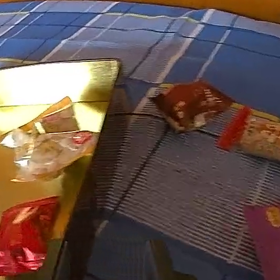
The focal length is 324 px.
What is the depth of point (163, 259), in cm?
9.7
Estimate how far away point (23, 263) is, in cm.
20.2
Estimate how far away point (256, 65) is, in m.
0.328
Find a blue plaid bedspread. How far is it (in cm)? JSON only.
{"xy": [218, 41], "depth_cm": 36.9}
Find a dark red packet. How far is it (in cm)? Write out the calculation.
Location: (190, 104)
Edges: (180, 83), (207, 121)
Span in pixels = √((207 - 180)² + (121 - 83)²) = 47 px
Actual span ≈ 4.1 cm
Depth = focal length × actual span / span in pixels = 324 × 4.1 / 47 = 28.3 cm
